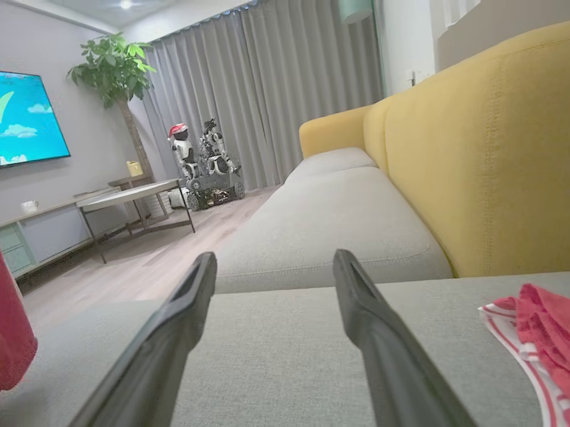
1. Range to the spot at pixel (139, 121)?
378 cm
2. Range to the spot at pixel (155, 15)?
362 cm
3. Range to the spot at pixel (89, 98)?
303 cm
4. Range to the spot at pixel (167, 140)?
405 cm
